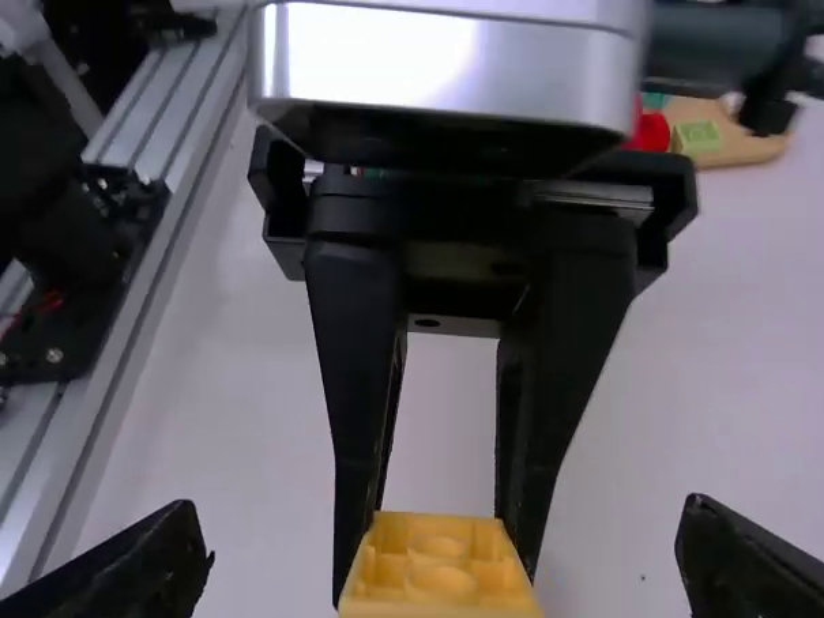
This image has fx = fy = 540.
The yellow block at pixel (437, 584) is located one centimetre from the end effector's fingertips.
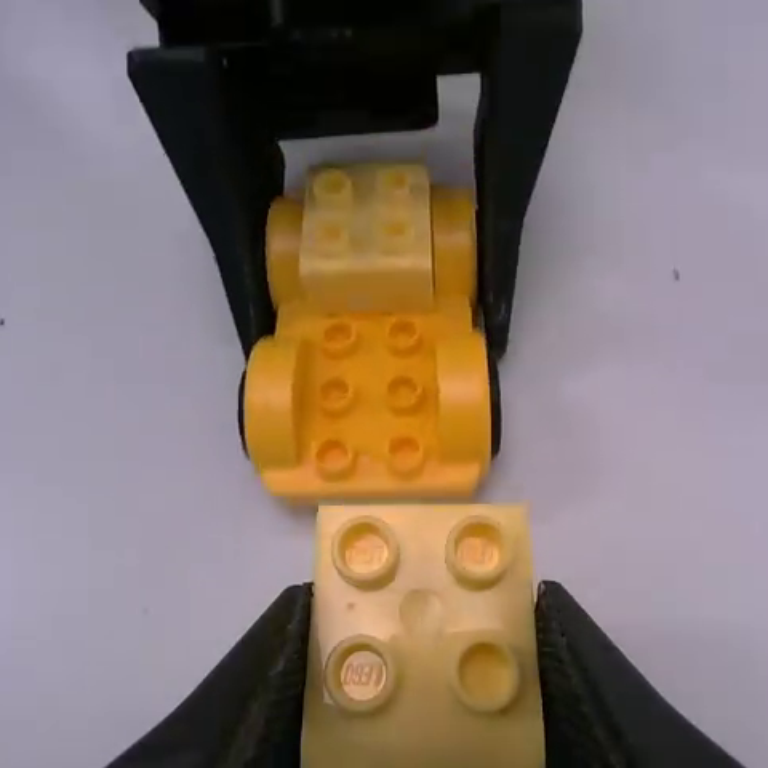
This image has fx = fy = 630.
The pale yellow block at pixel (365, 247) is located nine centimetres from the end effector's fingertips.
